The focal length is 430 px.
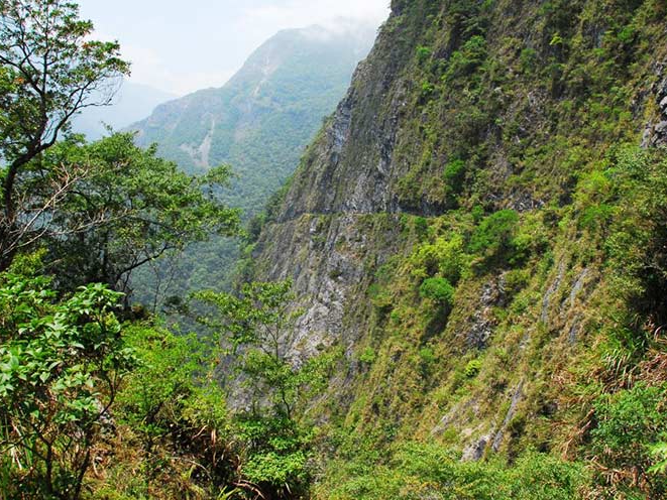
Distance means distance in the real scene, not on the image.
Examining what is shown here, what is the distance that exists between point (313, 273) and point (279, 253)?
1333 centimetres

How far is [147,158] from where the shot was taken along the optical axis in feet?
45.9

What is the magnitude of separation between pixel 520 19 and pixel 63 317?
26511 mm

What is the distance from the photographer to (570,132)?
56.2 ft

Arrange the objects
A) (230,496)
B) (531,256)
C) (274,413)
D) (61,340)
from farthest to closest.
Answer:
(531,256) > (274,413) > (230,496) > (61,340)

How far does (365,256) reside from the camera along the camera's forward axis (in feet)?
107

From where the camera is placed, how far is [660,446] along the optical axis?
2.83 meters

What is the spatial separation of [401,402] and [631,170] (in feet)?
43.0

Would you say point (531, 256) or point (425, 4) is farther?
point (425, 4)

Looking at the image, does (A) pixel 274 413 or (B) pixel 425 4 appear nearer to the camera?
(A) pixel 274 413

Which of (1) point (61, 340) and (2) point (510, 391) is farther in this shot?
(2) point (510, 391)

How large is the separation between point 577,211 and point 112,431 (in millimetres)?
12288

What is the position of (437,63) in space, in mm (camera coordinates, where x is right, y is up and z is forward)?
(7191, 12934, 29374)

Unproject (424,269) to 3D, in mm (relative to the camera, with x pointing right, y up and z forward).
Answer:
(4596, -993, 21493)

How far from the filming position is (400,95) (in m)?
34.3

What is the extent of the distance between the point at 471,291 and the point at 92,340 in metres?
16.3

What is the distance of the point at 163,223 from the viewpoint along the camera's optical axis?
43.1ft

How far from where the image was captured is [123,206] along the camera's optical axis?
1223cm

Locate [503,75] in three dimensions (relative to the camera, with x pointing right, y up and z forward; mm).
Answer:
(8945, 9232, 22362)

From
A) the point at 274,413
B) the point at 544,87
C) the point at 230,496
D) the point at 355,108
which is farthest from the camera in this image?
the point at 355,108

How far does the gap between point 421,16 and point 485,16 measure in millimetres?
11917

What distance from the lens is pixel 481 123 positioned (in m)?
22.4

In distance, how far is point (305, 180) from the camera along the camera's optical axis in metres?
52.6
